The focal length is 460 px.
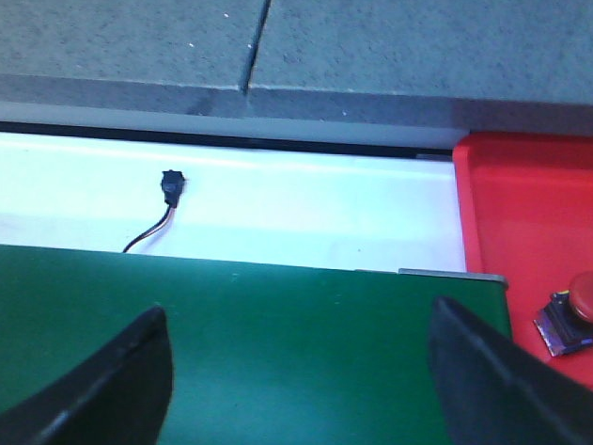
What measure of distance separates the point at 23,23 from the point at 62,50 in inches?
3.05

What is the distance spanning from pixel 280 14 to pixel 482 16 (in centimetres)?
20.7

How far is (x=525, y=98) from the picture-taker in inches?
15.81

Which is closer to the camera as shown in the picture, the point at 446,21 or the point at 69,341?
the point at 69,341

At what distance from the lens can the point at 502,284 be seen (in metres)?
0.338

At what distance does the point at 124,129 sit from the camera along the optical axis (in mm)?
534

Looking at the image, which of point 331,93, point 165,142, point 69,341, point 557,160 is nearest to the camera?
point 69,341

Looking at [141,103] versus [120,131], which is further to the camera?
[120,131]

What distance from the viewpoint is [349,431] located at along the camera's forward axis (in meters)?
0.290

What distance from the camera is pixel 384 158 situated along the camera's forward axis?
495mm

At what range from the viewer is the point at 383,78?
42.6 cm

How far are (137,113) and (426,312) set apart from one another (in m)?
0.360

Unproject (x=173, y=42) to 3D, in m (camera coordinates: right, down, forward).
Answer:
(-0.126, -0.183, 0.470)

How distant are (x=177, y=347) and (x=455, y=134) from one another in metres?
0.327

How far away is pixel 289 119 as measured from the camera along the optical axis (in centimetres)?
45.6

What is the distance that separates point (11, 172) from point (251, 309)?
35.0cm

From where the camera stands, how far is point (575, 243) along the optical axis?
0.427m

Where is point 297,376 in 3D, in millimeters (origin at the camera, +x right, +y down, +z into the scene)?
(1, 101, 309)

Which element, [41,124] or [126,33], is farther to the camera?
[41,124]

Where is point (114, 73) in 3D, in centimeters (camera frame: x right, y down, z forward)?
(-17.6, -14.4, 44.6)

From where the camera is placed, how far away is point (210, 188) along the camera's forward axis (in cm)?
48.4

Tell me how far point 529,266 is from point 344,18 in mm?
304

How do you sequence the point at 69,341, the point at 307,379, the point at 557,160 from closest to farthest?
the point at 307,379 → the point at 69,341 → the point at 557,160
